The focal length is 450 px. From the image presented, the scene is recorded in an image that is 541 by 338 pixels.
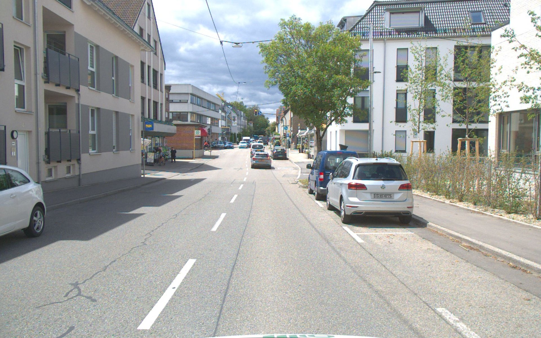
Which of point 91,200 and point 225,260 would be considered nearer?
point 225,260

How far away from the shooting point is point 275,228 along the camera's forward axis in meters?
10.3

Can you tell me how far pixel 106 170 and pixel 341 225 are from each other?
16.2 m

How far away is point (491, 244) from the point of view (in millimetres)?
8005

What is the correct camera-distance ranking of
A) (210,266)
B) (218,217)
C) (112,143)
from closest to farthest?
(210,266)
(218,217)
(112,143)

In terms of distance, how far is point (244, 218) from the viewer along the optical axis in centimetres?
1187

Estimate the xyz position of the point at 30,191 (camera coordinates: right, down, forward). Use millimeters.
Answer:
(-4696, 452, 8731)

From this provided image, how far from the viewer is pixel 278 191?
20441 millimetres

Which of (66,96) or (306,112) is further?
(306,112)

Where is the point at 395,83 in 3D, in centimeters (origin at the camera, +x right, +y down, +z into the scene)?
(912, -598, 3448)

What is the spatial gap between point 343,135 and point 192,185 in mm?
16138

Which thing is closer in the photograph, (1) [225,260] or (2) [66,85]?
(1) [225,260]

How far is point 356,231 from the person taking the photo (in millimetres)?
10083

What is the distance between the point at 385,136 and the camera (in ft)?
114

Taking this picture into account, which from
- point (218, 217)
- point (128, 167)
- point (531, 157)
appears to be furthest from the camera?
point (128, 167)

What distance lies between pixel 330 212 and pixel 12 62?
11.1 m

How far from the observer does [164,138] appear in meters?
49.5

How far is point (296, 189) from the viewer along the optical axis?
21.3 metres

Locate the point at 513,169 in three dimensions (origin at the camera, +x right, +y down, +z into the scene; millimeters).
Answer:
(6199, 77, 11814)

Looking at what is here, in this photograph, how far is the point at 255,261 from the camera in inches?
275

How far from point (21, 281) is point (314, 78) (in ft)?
58.5

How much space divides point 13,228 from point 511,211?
11.0m

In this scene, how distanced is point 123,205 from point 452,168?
10.6 m
